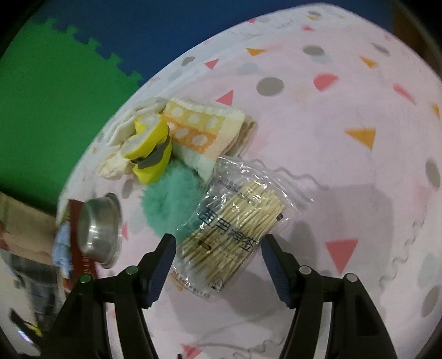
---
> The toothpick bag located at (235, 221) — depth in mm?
125
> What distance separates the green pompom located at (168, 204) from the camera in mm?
139
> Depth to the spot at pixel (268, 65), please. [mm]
168
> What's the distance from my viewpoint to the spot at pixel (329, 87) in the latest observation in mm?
123
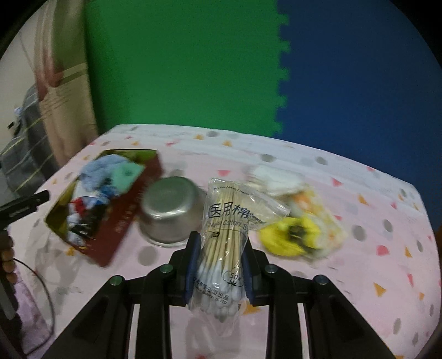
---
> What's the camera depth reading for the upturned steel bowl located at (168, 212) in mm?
218
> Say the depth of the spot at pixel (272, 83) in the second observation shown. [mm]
341
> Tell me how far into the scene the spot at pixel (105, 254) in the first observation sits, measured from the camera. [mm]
197
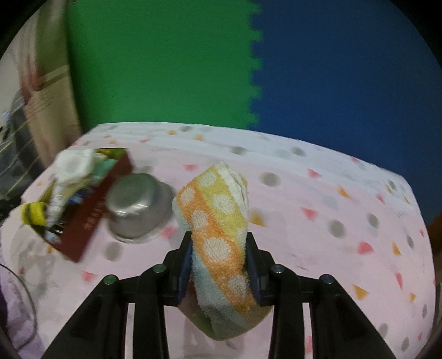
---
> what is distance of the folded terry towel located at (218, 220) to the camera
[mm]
107
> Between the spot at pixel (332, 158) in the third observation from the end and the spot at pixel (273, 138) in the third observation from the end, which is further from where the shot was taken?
spot at pixel (273, 138) in the third observation from the end
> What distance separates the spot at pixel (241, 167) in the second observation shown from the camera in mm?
343
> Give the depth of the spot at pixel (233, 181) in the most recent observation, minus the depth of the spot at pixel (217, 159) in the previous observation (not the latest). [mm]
-241
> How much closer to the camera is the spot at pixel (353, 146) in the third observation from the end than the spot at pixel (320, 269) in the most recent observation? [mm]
70
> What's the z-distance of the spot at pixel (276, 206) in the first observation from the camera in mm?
123
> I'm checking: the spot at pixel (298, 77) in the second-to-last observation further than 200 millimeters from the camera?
Yes.
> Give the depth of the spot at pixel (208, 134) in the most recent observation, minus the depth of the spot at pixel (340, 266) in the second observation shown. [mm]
228
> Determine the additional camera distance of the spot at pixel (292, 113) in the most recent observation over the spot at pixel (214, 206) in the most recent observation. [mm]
242
